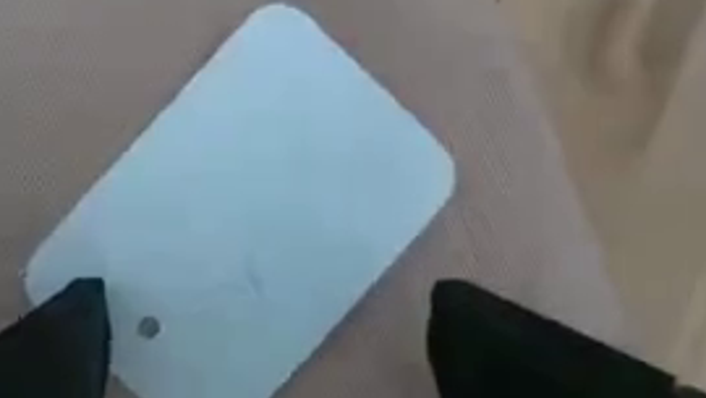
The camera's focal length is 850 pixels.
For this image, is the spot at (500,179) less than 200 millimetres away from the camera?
yes
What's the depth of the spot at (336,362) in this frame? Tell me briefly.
Depth: 125 millimetres.
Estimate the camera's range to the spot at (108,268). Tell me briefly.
Roughly 112 millimetres from the viewpoint.
